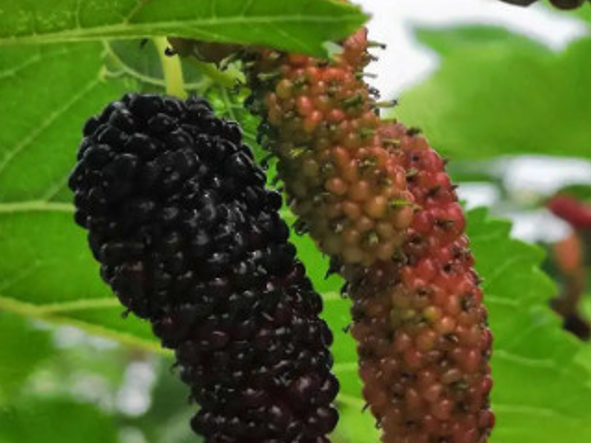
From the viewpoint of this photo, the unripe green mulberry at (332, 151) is 18 centimetres away.
